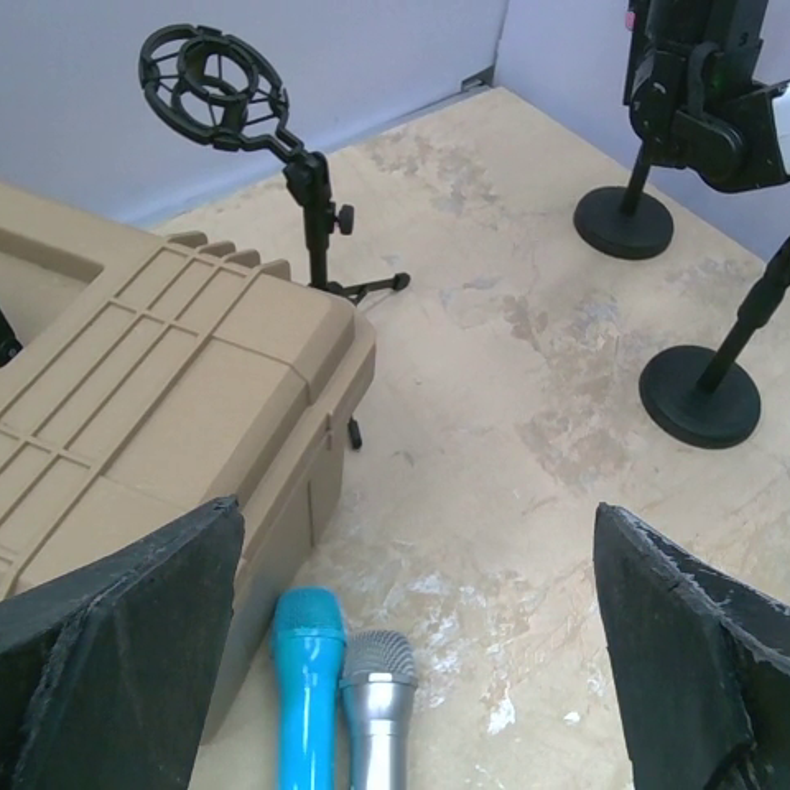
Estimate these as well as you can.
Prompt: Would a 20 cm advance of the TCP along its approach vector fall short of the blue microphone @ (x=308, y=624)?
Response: no

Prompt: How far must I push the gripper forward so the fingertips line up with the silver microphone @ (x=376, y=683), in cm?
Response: Roughly 7.5 cm ahead of the tips.

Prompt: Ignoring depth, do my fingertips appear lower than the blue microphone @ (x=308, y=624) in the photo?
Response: No.

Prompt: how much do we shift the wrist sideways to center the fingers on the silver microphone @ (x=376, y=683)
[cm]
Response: 4.1 cm left.

